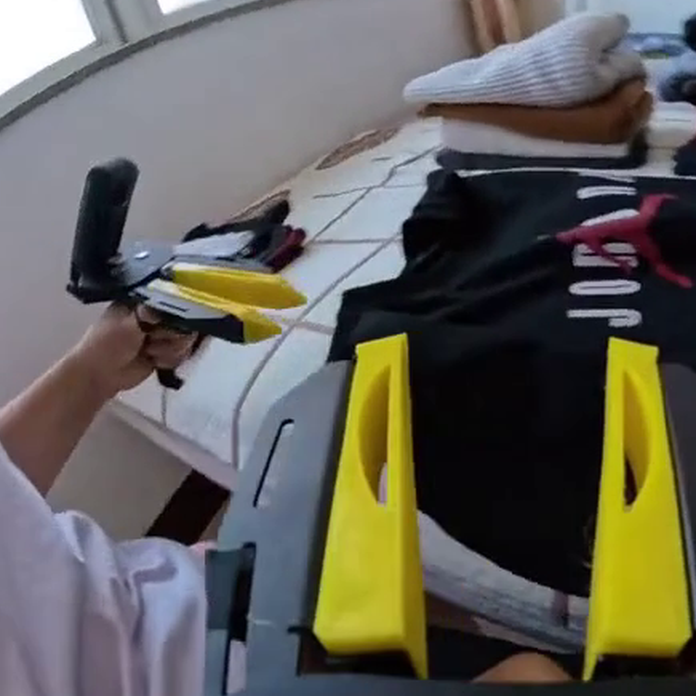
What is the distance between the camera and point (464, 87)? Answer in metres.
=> 0.519 metres
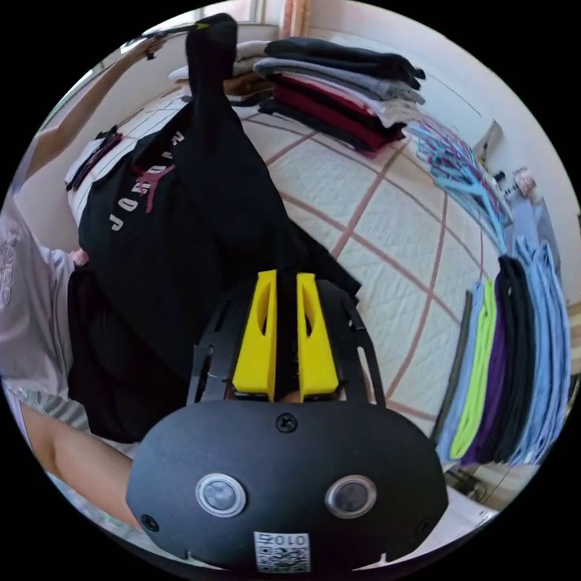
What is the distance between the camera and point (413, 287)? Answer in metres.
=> 0.194 metres
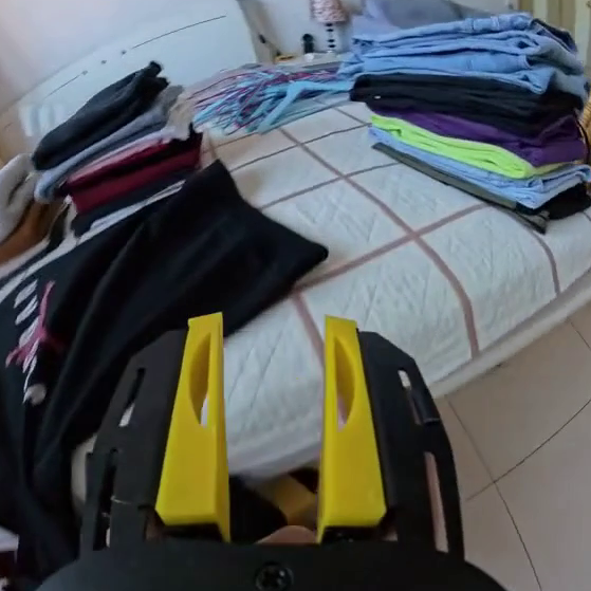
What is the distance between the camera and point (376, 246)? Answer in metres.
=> 0.315 metres
